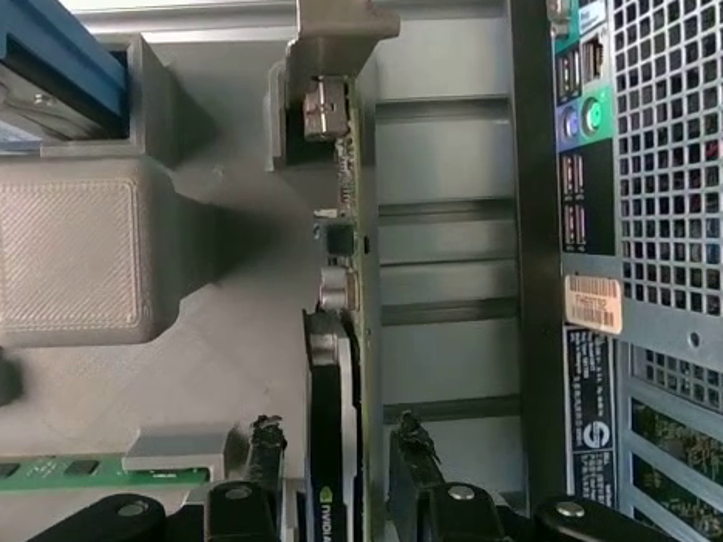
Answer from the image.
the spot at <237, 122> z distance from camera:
9.0 inches
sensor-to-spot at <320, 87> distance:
5.9 inches
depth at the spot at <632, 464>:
9.1 inches
